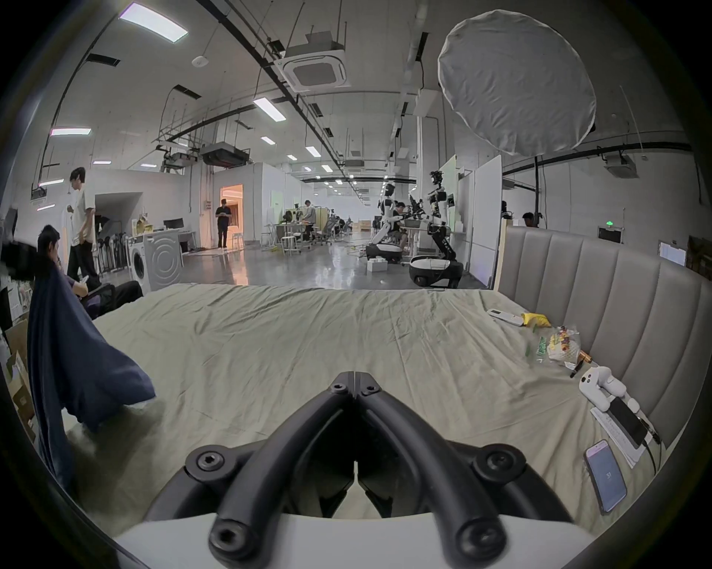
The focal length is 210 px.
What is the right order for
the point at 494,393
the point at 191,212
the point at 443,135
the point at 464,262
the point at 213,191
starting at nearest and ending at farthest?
the point at 494,393 → the point at 464,262 → the point at 443,135 → the point at 191,212 → the point at 213,191

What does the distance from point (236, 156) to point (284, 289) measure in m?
7.05

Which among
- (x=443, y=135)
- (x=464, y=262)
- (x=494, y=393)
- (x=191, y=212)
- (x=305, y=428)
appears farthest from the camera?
(x=191, y=212)

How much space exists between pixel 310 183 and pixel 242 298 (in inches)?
279.67

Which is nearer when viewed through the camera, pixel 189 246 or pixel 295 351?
pixel 295 351

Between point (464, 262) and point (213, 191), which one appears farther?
point (213, 191)

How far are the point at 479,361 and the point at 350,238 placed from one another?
6481 mm

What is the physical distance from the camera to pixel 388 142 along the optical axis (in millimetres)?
6518

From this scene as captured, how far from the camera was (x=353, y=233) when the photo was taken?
264.88 inches

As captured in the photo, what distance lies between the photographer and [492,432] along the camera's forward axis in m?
0.25

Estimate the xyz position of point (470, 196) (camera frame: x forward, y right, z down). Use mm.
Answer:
(3030, 1922, -1485)

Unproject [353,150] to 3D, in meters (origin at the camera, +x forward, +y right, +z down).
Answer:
(6.866, -0.103, -5.027)

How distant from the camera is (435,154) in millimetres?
4891

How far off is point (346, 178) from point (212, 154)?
181.72 inches

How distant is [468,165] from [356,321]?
705.3cm

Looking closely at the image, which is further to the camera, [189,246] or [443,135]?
[189,246]

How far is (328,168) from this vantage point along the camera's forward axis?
6.85 meters

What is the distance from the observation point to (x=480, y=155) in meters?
5.25

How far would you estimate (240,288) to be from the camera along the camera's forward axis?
3.178 ft

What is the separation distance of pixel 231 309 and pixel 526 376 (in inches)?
37.79

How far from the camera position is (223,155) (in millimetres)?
4931

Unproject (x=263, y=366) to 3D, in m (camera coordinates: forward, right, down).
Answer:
(0.431, -0.213, 0.188)

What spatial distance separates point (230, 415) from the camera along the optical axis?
283 millimetres
